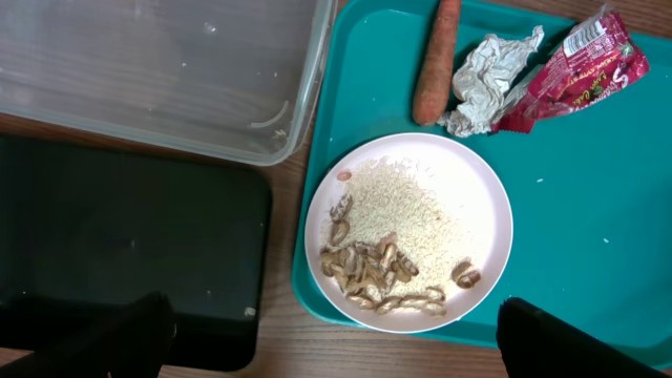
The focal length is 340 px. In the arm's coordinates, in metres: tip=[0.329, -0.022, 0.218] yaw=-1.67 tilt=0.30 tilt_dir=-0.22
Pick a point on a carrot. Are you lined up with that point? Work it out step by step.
Carrot: at (433, 89)
Going straight down, the gripper lands at: (326, 191)
Offset right in the picture: about 0.085 m
Offset up in the picture: about 0.086 m
Picture right, in the arm's axes = (cos(yaw), sin(yaw)) = (cos(-1.67), sin(-1.67)) = (-0.099, -0.995)
Picture up, in the arm's axes = (-sin(yaw), cos(yaw)) = (0.995, -0.099)
Move = offset right * picture right + offset up * picture up = 0.085 * (-0.099, -0.995) + 0.086 * (0.995, -0.099) = (0.077, -0.093) m
New position = tip + move = (0.329, -0.022) + (0.077, -0.093) = (0.406, -0.115) m
Length of the move = sqrt(0.077^2 + (-0.093)^2) = 0.121 m
Lined up (within 0.02 m)? 0.121 >= 0.02, so no
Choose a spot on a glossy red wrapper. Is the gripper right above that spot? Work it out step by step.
Glossy red wrapper: at (599, 62)
Going straight down, the gripper lands at: (326, 191)
Offset right in the picture: about 0.218 m
Offset up in the picture: about 0.110 m
Picture right, in the arm's axes = (cos(yaw), sin(yaw)) = (cos(-1.67), sin(-1.67)) = (-0.099, -0.995)
Picture up, in the arm's axes = (-sin(yaw), cos(yaw)) = (0.995, -0.099)
Move = offset right * picture right + offset up * picture up = 0.218 * (-0.099, -0.995) + 0.110 * (0.995, -0.099) = (0.088, -0.228) m
New position = tip + move = (0.329, -0.022) + (0.088, -0.228) = (0.417, -0.250) m
Length of the move = sqrt(0.088^2 + (-0.228)^2) = 0.244 m
Lined up (within 0.02 m)? 0.244 >= 0.02, so no
